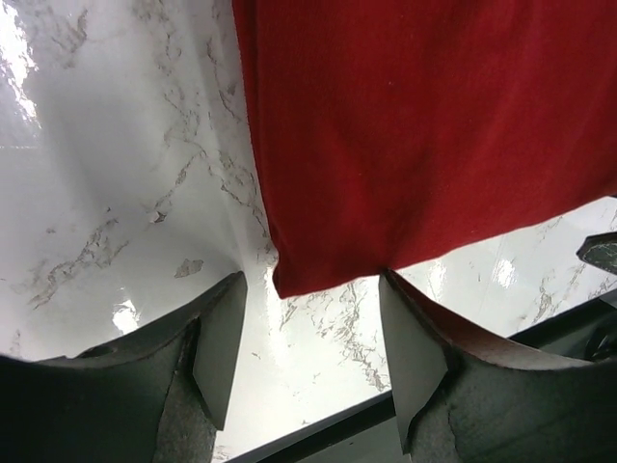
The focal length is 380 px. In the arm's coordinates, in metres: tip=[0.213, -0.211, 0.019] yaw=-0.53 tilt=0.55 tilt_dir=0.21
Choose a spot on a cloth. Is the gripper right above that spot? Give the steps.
Cloth: at (422, 129)
Spot straight below the gripper: (309, 280)
Gap right in the picture ≈ 0.032 m
Gap up in the picture ≈ 0.060 m
Picture right, in the arm's axes = (cos(yaw), sin(yaw)) = (cos(-0.53), sin(-0.53)) = (0.863, -0.506)
Picture up, in the arm's axes = (-sin(yaw), cos(yaw)) = (0.506, 0.863)
Move = gap right · picture right + gap up · picture up = 0.032 · (0.863, -0.506) + 0.060 · (0.506, 0.863) = (0.058, 0.036) m
Target = tip + move = (0.213, -0.211) + (0.058, 0.036) = (0.271, -0.175) m
Distance to move = √(0.058² + 0.036²) = 0.068 m
Lined up (within 0.02 m)? 0.068 ≥ 0.02, so no
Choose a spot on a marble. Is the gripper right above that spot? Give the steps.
Marble: at (131, 206)
Spot straight below the gripper: (309, 280)
Gap right in the picture ≈ -0.056 m
Gap up in the picture ≈ 0.039 m
Picture right, in the arm's axes = (cos(yaw), sin(yaw)) = (cos(-0.53), sin(-0.53)) = (0.863, -0.506)
Picture up, in the arm's axes = (-sin(yaw), cos(yaw)) = (0.506, 0.863)
Move = gap right · picture right + gap up · picture up = -0.056 · (0.863, -0.506) + 0.039 · (0.506, 0.863) = (-0.029, 0.062) m
Target = tip + move = (0.213, -0.211) + (-0.029, 0.062) = (0.184, -0.149) m
Distance to move = √((-0.029)² + 0.062²) = 0.068 m
Lined up (within 0.02 m)? 0.068 ≥ 0.02, so no
